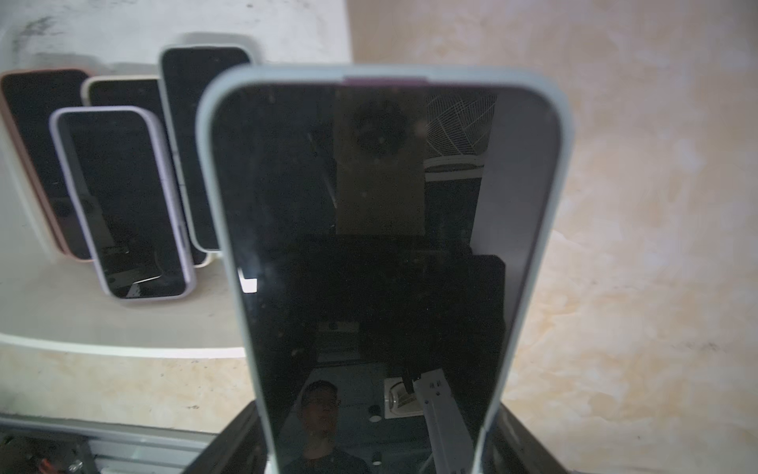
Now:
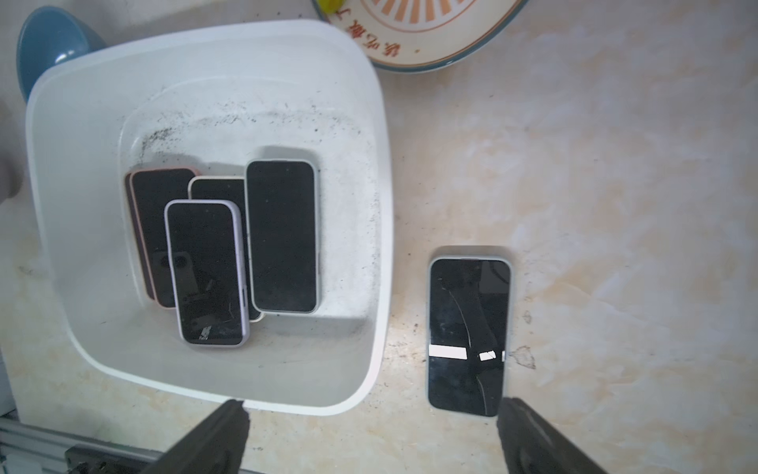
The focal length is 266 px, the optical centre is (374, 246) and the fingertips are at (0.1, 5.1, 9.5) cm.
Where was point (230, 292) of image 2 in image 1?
[160, 234]
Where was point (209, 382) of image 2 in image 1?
[151, 338]
